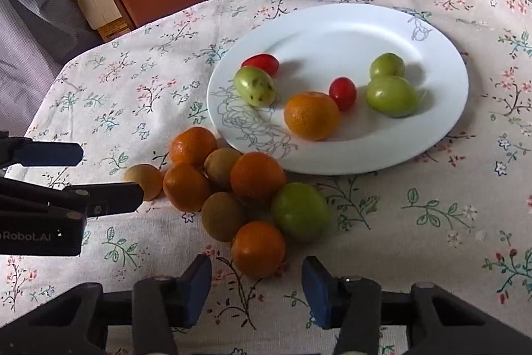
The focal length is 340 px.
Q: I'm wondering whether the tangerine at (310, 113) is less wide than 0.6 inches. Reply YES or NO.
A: NO.
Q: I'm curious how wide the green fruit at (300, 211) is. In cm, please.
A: 3 centimetres.
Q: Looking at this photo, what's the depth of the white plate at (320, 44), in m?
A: 0.28 metres.
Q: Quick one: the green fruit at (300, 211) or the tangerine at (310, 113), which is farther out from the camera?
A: The tangerine.
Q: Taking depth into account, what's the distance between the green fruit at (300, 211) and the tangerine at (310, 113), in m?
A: 0.07 metres.
